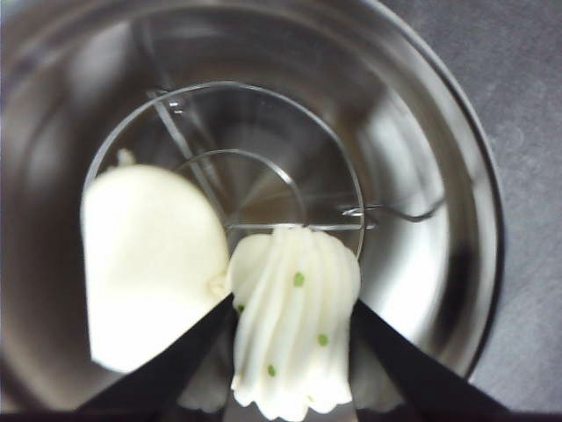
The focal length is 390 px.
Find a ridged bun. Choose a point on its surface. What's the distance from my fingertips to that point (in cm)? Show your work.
Where the fingertips would meet: at (291, 304), depth ~ 12.3 cm
Ridged bun: at (294, 331), depth ~ 9.9 cm
Ahead = object depth - fingertip depth = 9.9 - 12.3 = -2.4 cm
Right of the fingertips ~ 0.1 cm
Down from the fingertips ~ 0.1 cm
Distance = sqrt(ahead**2 + right**2 + down**2) = sqrt((-2.4)**2 + 0.1**2 + 0.1**2) = 2.4 cm
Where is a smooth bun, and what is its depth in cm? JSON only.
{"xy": [148, 263], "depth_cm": 17.1}
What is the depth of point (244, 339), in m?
0.10
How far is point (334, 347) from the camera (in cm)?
10.2
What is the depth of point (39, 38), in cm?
14.7
